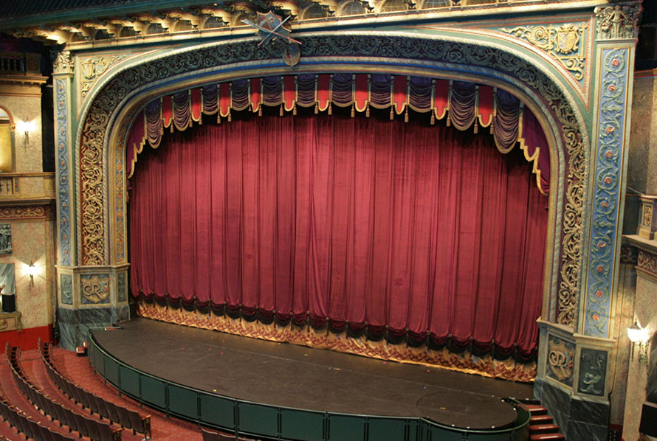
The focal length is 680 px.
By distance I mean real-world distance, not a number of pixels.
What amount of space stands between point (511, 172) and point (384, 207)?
9.33ft

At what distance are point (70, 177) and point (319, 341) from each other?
7.52 meters

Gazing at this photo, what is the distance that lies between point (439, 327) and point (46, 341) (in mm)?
10367

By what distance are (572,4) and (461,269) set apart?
553cm

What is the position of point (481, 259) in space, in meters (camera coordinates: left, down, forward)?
(-3.15, 0.81, 14.07)

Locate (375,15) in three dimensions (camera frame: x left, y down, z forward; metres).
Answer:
(-0.89, -3.93, 13.14)

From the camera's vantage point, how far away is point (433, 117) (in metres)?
14.1

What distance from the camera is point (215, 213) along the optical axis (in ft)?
55.5

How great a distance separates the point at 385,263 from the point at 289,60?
488 cm

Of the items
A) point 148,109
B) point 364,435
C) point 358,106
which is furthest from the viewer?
point 148,109

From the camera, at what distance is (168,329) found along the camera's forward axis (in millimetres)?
16992

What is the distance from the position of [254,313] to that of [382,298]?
346cm

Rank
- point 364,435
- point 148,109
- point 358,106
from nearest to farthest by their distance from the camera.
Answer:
point 364,435 < point 358,106 < point 148,109

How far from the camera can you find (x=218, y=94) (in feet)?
51.6

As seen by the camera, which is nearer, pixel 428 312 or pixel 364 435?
pixel 364 435

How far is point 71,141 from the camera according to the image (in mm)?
16923

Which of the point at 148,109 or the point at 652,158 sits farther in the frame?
the point at 148,109

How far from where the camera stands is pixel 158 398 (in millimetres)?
13136

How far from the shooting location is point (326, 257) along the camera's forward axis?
15754 millimetres

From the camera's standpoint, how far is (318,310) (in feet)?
51.9

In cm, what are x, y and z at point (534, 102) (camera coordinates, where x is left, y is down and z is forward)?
(-366, -210, 1224)

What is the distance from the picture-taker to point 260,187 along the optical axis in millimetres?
16347
